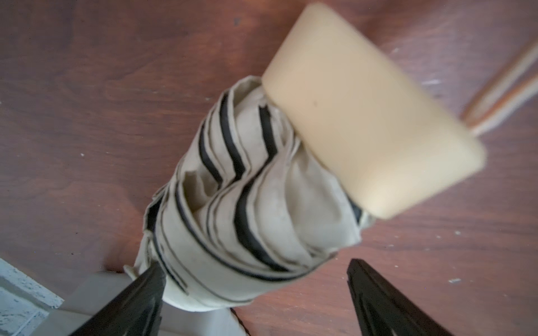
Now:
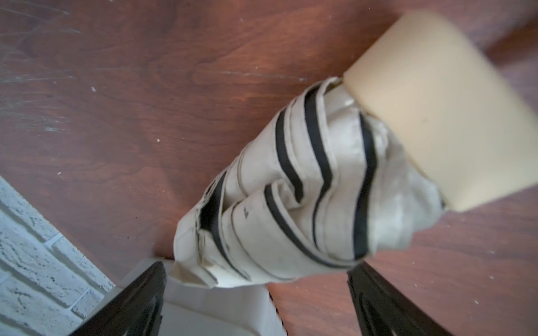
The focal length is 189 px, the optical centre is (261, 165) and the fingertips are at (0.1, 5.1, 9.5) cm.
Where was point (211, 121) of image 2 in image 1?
[132, 136]
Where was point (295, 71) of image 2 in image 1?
[200, 91]
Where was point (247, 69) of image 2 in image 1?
[155, 87]
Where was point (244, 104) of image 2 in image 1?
[159, 120]
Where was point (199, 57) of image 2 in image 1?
[105, 73]
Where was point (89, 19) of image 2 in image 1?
out of view
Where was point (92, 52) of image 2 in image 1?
out of view
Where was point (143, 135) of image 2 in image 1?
[65, 150]
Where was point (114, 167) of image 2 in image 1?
[40, 182]
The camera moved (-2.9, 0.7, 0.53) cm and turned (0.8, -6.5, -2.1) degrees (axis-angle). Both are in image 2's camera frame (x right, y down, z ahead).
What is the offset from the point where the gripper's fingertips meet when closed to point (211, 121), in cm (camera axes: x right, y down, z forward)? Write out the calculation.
In image 1: (132, 136)
Lens distortion: small
With the camera's turn undone = (132, 136) rotated by (-0.8, 6.5, 2.1) degrees = (163, 137)
Parallax in x = 163 − 211 = -48 px
Pixels from centre = 163 − 261 = -98 px
Depth = (focal length × move right − pixels from centre × move ahead) / parallax = (189 × (-2.9) − (-98) × 0.53) / (-48) = (-548.1 − (-51.94)) / (-48) = -496.16 / (-48) = 10.3 cm
Right of the camera ≈ -2.7 cm
Down from the camera ≈ -2.2 cm
From the fingertips = (right, down, depth) − fingertips = (-2.7, -2.2, 10.3) − (0.1, 5.1, 9.5) = (-2.8, -7.3, 0.8) cm
Between the fingers? no
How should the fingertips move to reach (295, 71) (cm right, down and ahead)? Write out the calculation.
In image 1: (200, 91)
Lens distortion: small
With the camera's turn undone = (200, 91) rotated by (-0.8, 6.5, 2.1) degrees = (226, 94)
Parallax in x = 226 − 295 = -69 px
Pixels from centre = 226 − 261 = -35 px
Depth = (focal length × move right − pixels from centre × move ahead) / parallax = (189 × (-2.9) − (-35) × 0.53) / (-69) = (-548.1 − (-18.55)) / (-69) = -529.55 / (-69) = 7.7 cm
Right of the camera ≈ 1.4 cm
Down from the camera ≈ -3.6 cm
From the fingertips = (right, down, depth) − fingertips = (1.4, -3.6, 7.7) − (0.1, 5.1, 9.5) = (1.3, -8.7, -1.8) cm
Between the fingers? no
